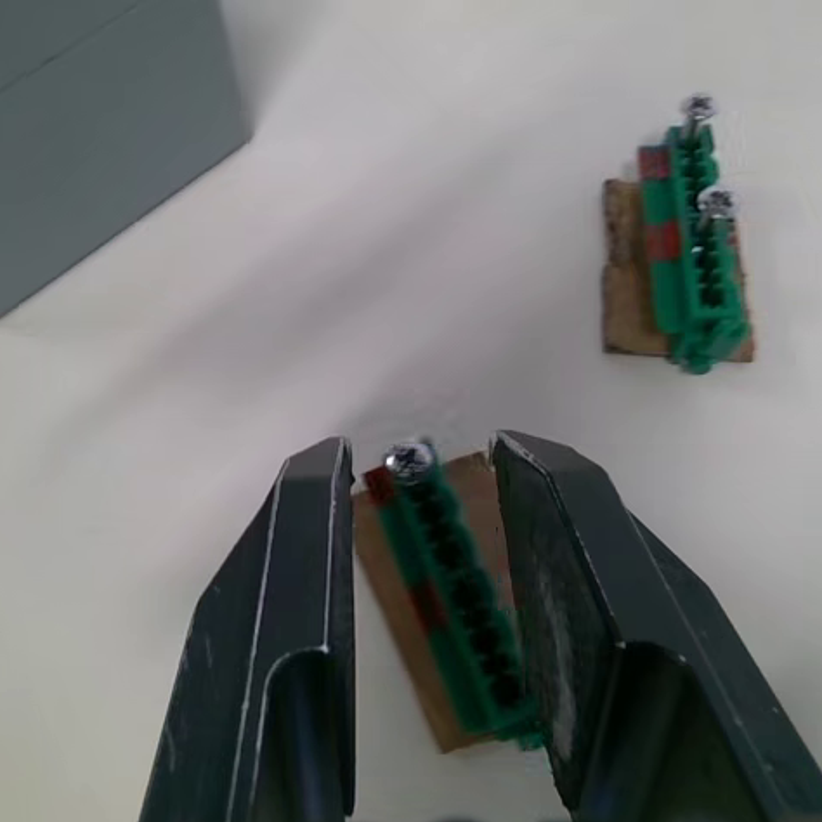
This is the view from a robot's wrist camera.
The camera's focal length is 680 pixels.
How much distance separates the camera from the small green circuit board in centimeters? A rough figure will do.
10
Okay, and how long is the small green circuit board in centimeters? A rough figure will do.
5
